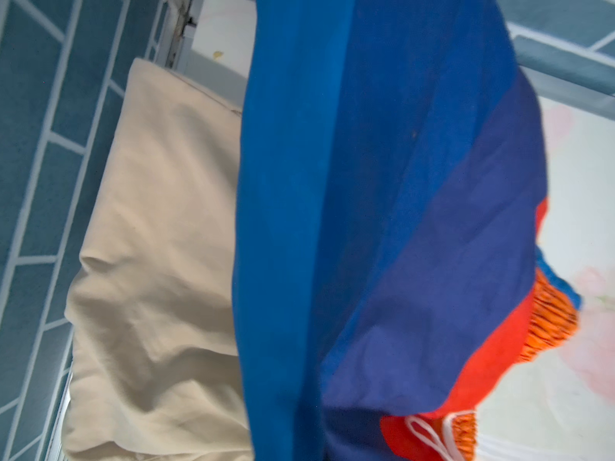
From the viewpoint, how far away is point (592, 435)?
247 millimetres

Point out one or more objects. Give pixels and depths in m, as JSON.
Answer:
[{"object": "beige shorts", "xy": [153, 259], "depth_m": 0.216}]

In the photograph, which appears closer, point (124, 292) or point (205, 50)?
point (124, 292)

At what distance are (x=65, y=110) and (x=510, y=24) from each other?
0.358m

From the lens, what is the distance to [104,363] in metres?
0.179

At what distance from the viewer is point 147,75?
0.733ft

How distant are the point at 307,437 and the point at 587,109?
34.5 centimetres

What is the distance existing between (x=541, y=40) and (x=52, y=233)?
43.2 cm

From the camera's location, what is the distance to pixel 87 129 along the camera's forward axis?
210 mm

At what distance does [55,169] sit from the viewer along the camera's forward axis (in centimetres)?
19.1

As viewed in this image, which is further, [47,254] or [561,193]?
[561,193]

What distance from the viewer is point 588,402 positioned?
0.247 meters

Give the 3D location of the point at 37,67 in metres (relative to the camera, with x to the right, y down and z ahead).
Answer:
(-0.178, -0.100, 0.166)

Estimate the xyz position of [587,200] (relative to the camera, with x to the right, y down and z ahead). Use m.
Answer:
(0.249, -0.024, 0.253)

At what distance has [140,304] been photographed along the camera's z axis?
0.205m

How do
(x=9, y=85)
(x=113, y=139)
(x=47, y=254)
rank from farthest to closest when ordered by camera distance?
(x=113, y=139) > (x=47, y=254) > (x=9, y=85)

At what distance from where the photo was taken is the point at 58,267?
21.1 cm
